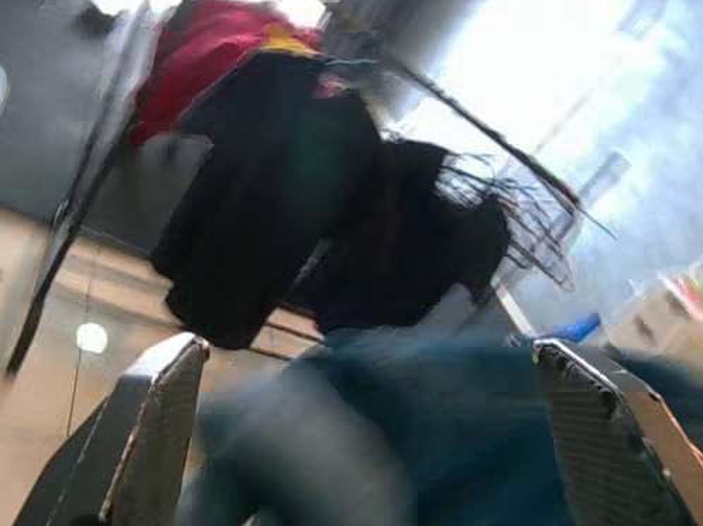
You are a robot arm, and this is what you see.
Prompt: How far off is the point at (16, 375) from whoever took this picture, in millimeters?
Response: 1050

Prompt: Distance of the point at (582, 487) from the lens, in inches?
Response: 4

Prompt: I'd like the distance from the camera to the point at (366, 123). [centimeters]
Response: 94

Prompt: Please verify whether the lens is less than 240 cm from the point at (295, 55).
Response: yes

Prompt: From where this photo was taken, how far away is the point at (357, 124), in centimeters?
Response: 94

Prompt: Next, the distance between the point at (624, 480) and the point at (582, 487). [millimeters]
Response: 13

